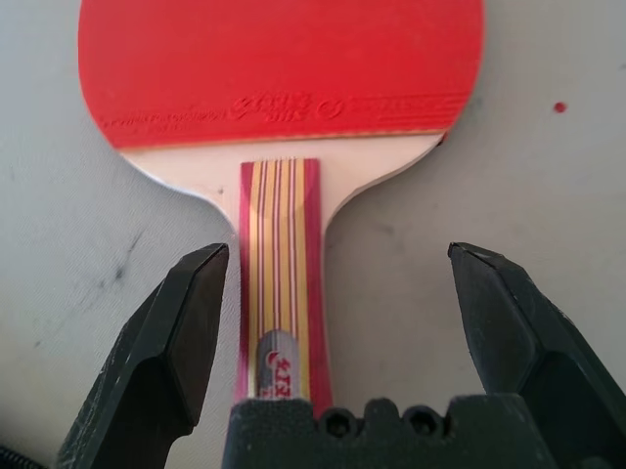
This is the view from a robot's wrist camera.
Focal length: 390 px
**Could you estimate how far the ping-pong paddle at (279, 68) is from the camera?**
12.9 cm

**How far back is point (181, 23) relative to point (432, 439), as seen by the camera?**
8.2 cm

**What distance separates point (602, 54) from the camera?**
13.9 cm

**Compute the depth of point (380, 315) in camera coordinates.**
12.3 cm

